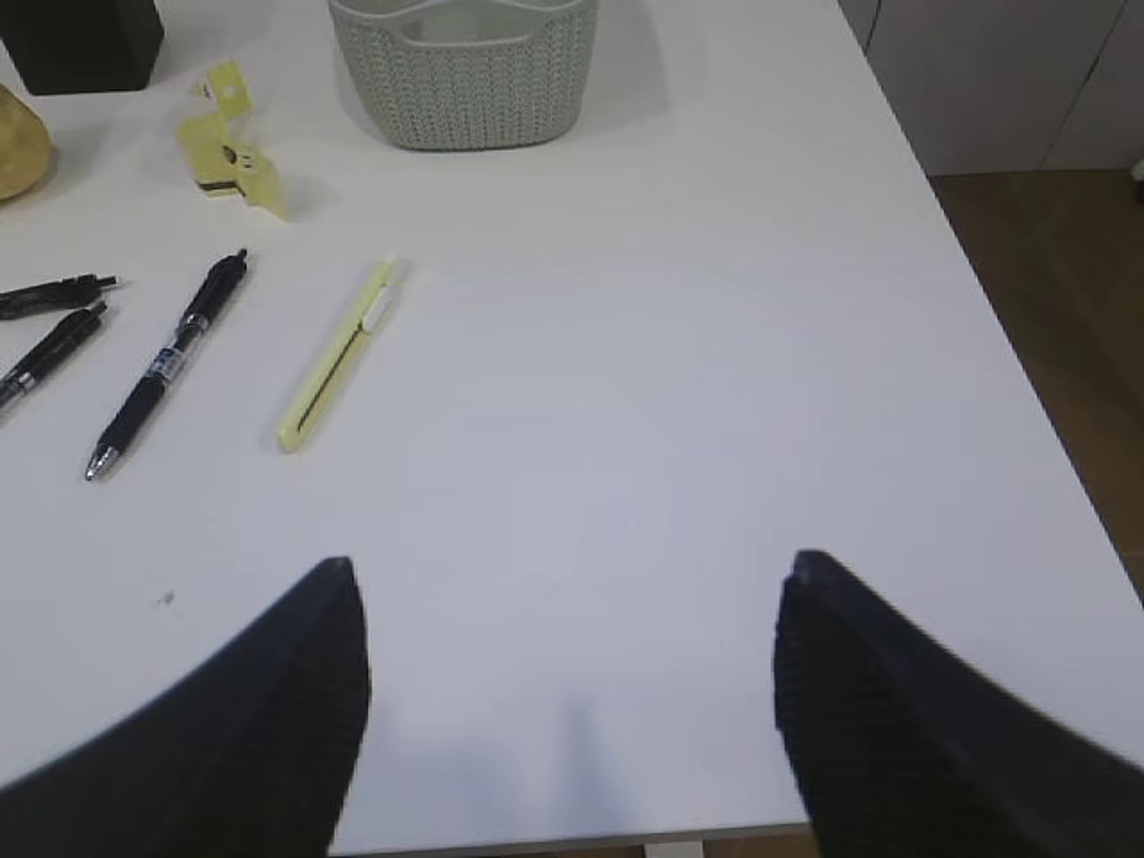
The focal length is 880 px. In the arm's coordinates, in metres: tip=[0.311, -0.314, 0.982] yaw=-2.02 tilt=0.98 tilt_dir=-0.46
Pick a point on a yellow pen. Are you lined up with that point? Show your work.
Yellow pen: at (315, 394)
Where the gripper would land if lowered vertically: (552, 801)
Error right in the picture ≈ -0.107 m
Error up in the picture ≈ 0.173 m
Picture right, in the arm's axes = (cos(yaw), sin(yaw)) = (cos(-2.02), sin(-2.02)) = (-0.434, -0.901)
Picture up, in the arm's axes = (-sin(yaw), cos(yaw)) = (0.901, -0.434)
Move = error right × picture right + error up × picture up = -0.107 × (-0.434, -0.901) + 0.173 × (0.901, -0.434) = (0.202, 0.021) m
Target = tip + move = (0.311, -0.314) + (0.202, 0.021) = (0.513, -0.293) m
Length of the move = √(0.202² + 0.021²) = 0.203 m
Lined up (within 0.02 m)? 0.203 ≥ 0.02, so no
